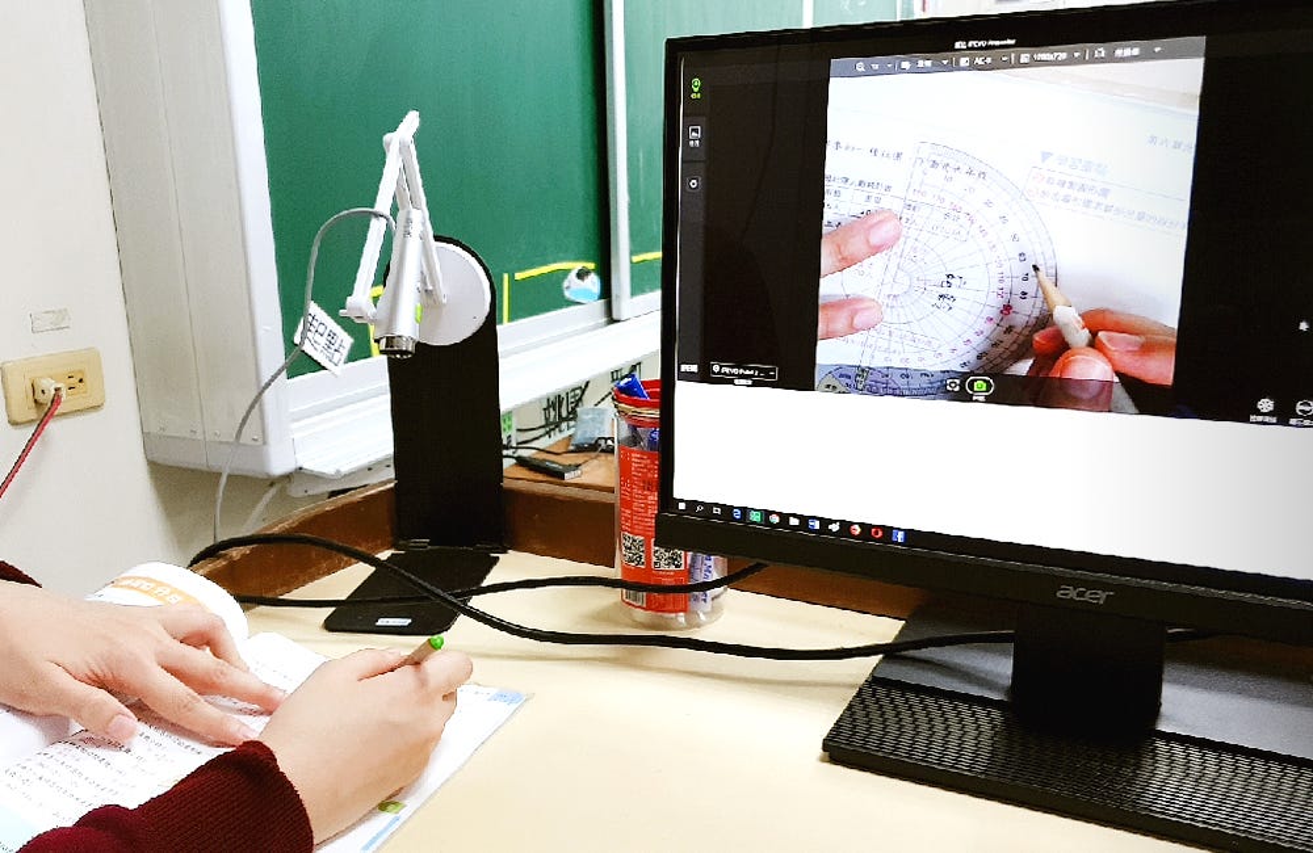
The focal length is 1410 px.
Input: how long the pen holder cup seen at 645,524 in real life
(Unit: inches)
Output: about 6.7 inches
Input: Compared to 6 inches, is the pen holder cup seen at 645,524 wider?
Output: no
